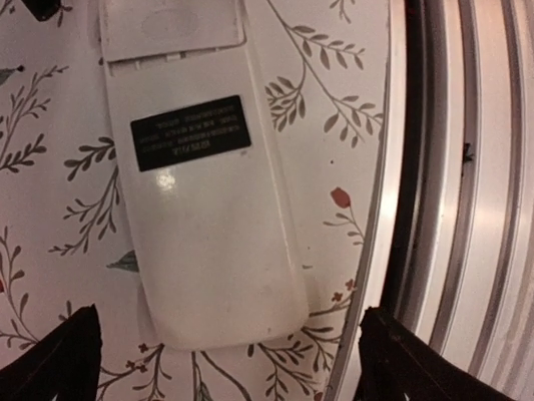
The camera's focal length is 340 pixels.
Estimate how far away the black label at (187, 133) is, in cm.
10.9
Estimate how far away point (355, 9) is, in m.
0.13
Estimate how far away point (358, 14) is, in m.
0.13
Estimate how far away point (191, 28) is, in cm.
10.8
